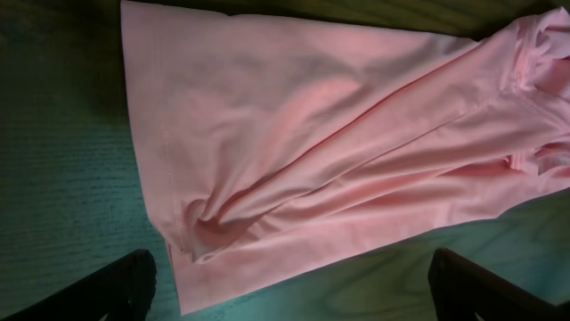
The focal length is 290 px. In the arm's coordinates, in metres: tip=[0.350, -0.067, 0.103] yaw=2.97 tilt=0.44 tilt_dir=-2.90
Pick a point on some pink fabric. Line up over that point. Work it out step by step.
Pink fabric: at (335, 137)
Spot straight below the gripper: (225, 174)
Offset right in the image ≈ 0.081 m
Offset up in the image ≈ 0.017 m
Image right, in the arm's axes = (cos(yaw), sin(yaw)) = (cos(2.97), sin(2.97)) = (-0.985, 0.171)
Image up, in the arm's axes = (-sin(yaw), cos(yaw)) = (-0.171, -0.985)
Move = offset right * image right + offset up * image up = 0.081 * (-0.985, 0.171) + 0.017 * (-0.171, -0.985) = (-0.083, -0.003) m
Goal = tip + move = (0.350, -0.067) + (-0.083, -0.003) = (0.267, -0.070) m
Distance to move = sqrt((-0.083)^2 + (-0.003)^2) = 0.083 m
Already lined up (within 0.02 m)? 0.083 >= 0.02, so no
